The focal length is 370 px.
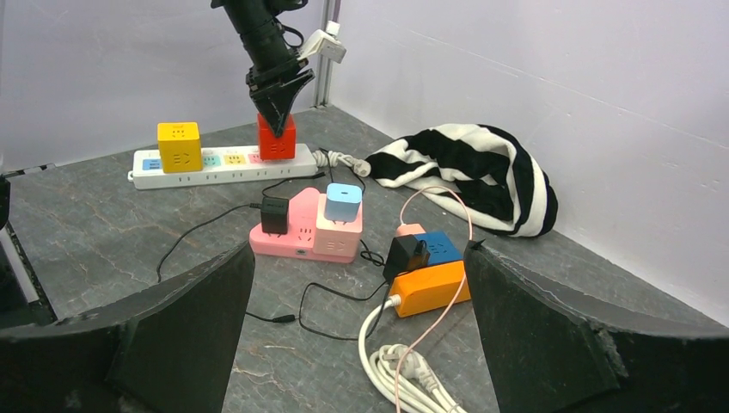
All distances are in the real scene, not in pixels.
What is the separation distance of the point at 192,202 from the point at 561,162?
25.61 inches

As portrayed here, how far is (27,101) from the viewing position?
597mm

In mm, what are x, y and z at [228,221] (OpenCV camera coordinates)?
(-205, 21, 565)

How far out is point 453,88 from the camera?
784 mm

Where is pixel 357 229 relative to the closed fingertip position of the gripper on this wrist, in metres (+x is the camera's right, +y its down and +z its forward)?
(-0.005, 0.010, 0.322)

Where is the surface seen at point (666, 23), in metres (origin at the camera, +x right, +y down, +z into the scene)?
(0.440, -0.267, 0.534)

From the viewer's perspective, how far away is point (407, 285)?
444mm

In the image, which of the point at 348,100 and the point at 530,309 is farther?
the point at 348,100

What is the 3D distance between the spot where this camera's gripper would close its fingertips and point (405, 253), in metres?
0.32

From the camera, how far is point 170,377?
0.09m

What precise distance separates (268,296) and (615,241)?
61.1cm

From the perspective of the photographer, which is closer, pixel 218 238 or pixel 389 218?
pixel 218 238

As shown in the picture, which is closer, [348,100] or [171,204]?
[171,204]

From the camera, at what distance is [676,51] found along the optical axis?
0.54 metres

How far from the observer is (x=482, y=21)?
0.70 m

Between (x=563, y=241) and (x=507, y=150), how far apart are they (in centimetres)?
21.6

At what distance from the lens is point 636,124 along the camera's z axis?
59.3 centimetres

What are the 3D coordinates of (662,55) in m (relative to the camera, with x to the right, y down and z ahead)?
(0.446, -0.226, 0.548)

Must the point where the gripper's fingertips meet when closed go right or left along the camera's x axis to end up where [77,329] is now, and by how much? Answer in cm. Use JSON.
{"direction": "left", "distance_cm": 4.8}

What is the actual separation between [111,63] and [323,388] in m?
0.66

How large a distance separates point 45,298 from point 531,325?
51.9 cm

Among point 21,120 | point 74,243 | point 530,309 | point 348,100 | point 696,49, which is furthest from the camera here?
point 348,100

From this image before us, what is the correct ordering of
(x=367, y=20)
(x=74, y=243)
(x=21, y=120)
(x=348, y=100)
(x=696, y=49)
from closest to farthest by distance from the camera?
(x=74, y=243), (x=696, y=49), (x=21, y=120), (x=367, y=20), (x=348, y=100)

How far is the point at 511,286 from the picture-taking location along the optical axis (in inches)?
4.04

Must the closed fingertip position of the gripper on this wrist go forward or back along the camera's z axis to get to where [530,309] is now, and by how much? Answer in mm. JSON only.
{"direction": "back", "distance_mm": 58}

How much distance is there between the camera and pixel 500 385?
0.11 meters

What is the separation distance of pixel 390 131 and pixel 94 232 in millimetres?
646
